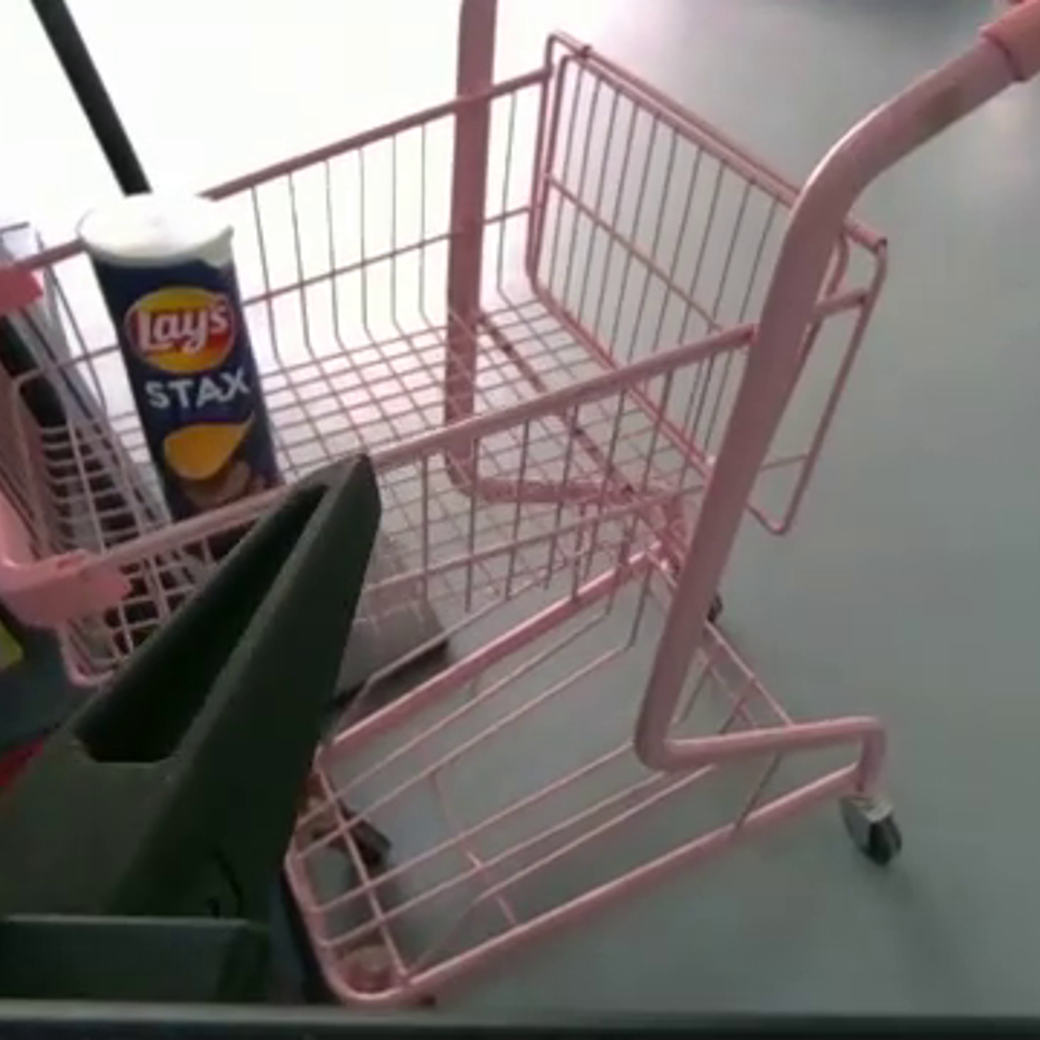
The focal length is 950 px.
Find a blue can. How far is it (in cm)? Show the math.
Location: (157, 235)
Endpoints: (125, 368), (243, 329)
Size in the image = √((243 − 125)² + (368 − 329)²) = 124 px
True size ≈ 6.2 cm
Distance = focal length × true size ÷ size in the image = 950 × 6.2 ÷ 124 = 47.5 cm
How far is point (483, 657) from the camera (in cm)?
116.9
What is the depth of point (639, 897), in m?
1.056
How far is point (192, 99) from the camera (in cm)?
241.9
